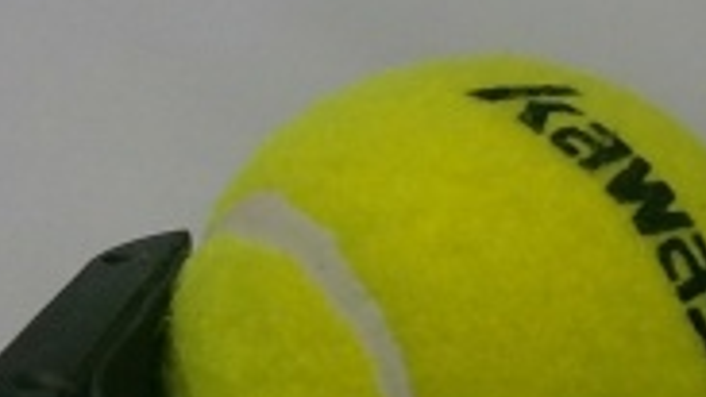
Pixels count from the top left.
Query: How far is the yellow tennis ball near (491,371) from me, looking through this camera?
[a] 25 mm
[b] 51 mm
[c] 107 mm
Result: b
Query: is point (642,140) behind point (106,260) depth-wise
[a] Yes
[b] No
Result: b
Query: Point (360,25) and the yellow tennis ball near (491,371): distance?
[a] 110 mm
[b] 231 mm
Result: a
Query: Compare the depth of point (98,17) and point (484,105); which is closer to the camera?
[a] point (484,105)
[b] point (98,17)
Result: a
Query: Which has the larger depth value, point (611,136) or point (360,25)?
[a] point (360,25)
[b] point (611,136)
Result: a
